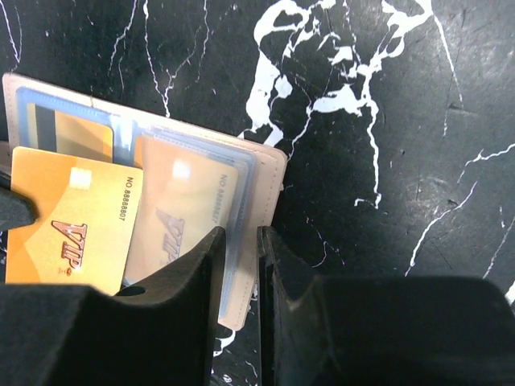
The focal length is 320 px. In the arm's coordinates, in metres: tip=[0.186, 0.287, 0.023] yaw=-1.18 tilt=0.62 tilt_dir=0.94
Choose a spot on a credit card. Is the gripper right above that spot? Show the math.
Credit card: at (56, 132)
Where the gripper would land: (244, 226)
Error right in the picture ≈ -0.104 m
Error up in the picture ≈ 0.040 m
Picture right, in the arm's axes = (cos(yaw), sin(yaw)) = (cos(-1.18), sin(-1.18)) = (0.381, -0.925)
Picture up, in the arm's axes = (-sin(yaw), cos(yaw)) = (0.925, 0.381)
Move = error right × picture right + error up × picture up = -0.104 × (0.381, -0.925) + 0.040 × (0.925, 0.381) = (-0.003, 0.111) m
Target = tip + move = (0.186, 0.287) + (-0.003, 0.111) = (0.183, 0.398) m
Length of the move = √((-0.003)² + 0.111²) = 0.111 m
Lined up (within 0.02 m)? 0.111 ≥ 0.02, so no
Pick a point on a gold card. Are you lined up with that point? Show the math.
Gold card: at (188, 188)
Where the gripper would land: (244, 226)
Error right in the picture ≈ -0.028 m
Error up in the picture ≈ 0.017 m
Picture right, in the arm's axes = (cos(yaw), sin(yaw)) = (cos(-1.18), sin(-1.18)) = (0.381, -0.925)
Picture up, in the arm's axes = (-sin(yaw), cos(yaw)) = (0.925, 0.381)
Move = error right × picture right + error up × picture up = -0.028 × (0.381, -0.925) + 0.017 × (0.925, 0.381) = (0.005, 0.032) m
Target = tip + move = (0.186, 0.287) + (0.005, 0.032) = (0.191, 0.319) m
Length of the move = √(0.005² + 0.032²) = 0.032 m
Lined up (within 0.02 m)? 0.032 ≥ 0.02, so no
